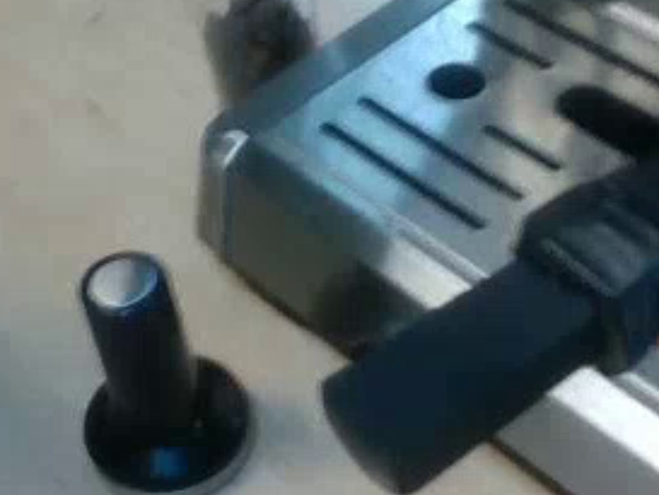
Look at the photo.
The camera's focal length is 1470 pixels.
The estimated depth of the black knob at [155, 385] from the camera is 405mm.
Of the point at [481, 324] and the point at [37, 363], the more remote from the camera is the point at [37, 363].
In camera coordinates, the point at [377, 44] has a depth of 477mm.
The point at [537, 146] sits 434mm from the camera.
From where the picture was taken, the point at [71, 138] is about 546mm away.
